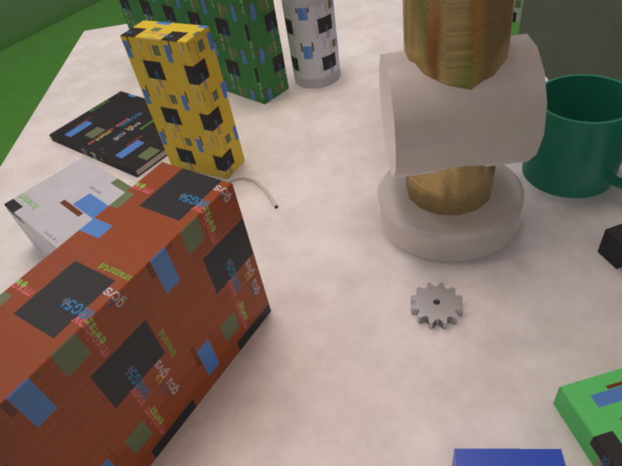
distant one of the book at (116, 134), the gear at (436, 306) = the book
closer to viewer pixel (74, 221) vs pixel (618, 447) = pixel (618, 447)
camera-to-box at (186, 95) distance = 55.4 centimetres
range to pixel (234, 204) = 37.3 centimetres
